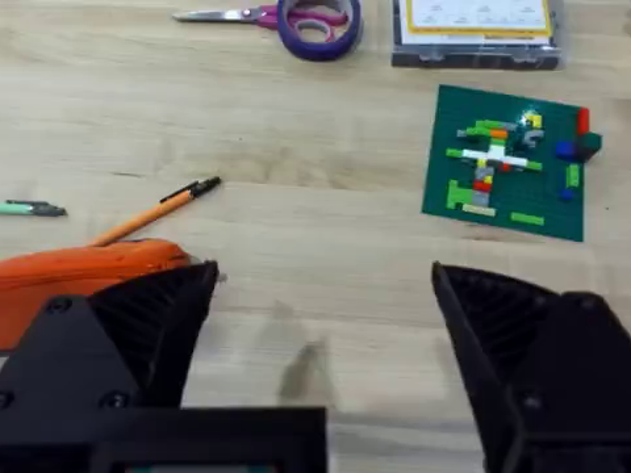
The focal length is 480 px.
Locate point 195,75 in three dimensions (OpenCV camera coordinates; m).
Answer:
(-0.138, -0.186, 0.552)

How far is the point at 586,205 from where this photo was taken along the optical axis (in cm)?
48.8

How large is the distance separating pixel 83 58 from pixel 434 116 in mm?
412

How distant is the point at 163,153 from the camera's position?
1.698ft

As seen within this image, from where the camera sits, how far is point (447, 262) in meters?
0.47

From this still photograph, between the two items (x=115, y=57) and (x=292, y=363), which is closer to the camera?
(x=292, y=363)

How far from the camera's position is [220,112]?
0.53 metres

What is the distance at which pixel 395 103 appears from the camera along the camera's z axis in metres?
0.54

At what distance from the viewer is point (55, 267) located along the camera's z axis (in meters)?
0.37

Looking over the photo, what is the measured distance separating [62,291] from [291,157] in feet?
0.83

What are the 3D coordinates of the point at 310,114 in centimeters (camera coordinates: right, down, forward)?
(-0.5, -13.5, 53.1)

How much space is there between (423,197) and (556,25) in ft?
0.82

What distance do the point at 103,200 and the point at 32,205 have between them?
0.07 metres

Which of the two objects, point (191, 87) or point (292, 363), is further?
point (191, 87)

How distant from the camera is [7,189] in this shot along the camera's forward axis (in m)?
0.51

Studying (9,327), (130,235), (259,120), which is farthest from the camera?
(259,120)

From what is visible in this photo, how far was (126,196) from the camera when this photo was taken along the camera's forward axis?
50.0 cm
